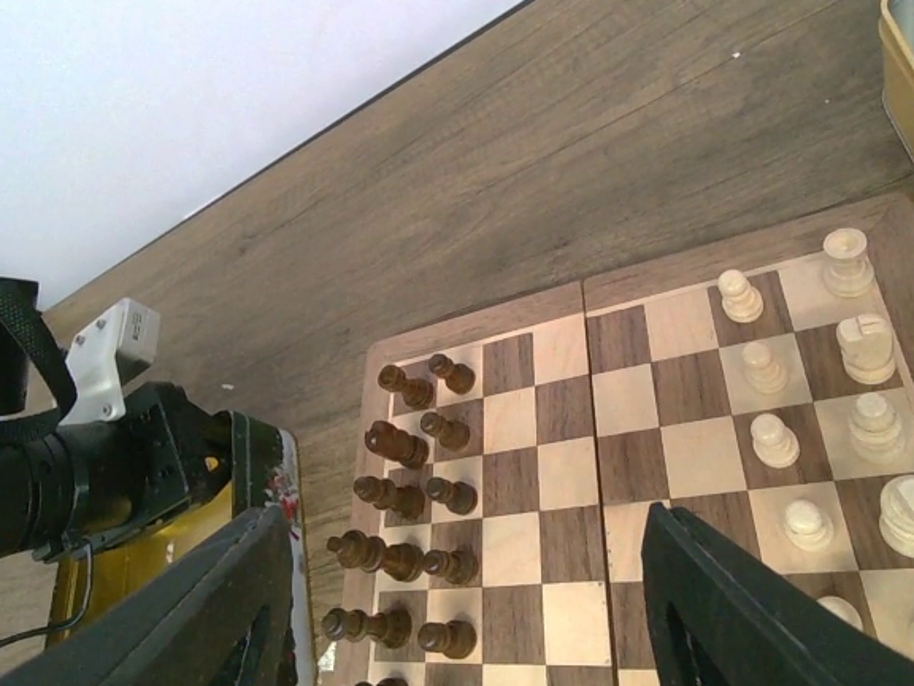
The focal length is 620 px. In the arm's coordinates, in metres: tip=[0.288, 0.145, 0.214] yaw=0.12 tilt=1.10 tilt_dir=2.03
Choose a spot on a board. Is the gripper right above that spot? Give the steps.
Board: pixel (611, 405)
Where the gripper would land: (747, 644)
Gap right in the image ≈ -0.031 m
Gap up in the image ≈ 0.097 m
Image right, in the arm's axes = (cos(yaw), sin(yaw)) = (cos(0.12), sin(0.12)) = (0.993, 0.120)
Image up, in the arm's axes = (-sin(yaw), cos(yaw)) = (-0.120, 0.993)
Move = gap right * image right + gap up * image up = -0.031 * (0.993, 0.120) + 0.097 * (-0.120, 0.993) = (-0.042, 0.093) m
Target = tip + move = (0.288, 0.145) + (-0.042, 0.093) = (0.246, 0.238) m
Distance to move = sqrt((-0.042)^2 + 0.093^2) = 0.102 m
Lined up (within 0.02 m)? 0.102 >= 0.02, so no
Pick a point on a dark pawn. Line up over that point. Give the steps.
Dark pawn: pixel (414, 389)
Where the gripper would land: (747, 644)
Gap right in the image ≈ -0.133 m
Gap up in the image ≈ 0.126 m
Image right, in the arm's axes = (cos(yaw), sin(yaw)) = (cos(0.12), sin(0.12)) = (0.993, 0.120)
Image up, in the arm's axes = (-sin(yaw), cos(yaw)) = (-0.120, 0.993)
Move = gap right * image right + gap up * image up = -0.133 * (0.993, 0.120) + 0.126 * (-0.120, 0.993) = (-0.147, 0.109) m
Target = tip + move = (0.288, 0.145) + (-0.147, 0.109) = (0.141, 0.254) m
Distance to move = sqrt((-0.147)^2 + 0.109^2) = 0.183 m
Lined up to begin with (within 0.02 m)? 0.183 >= 0.02, so no
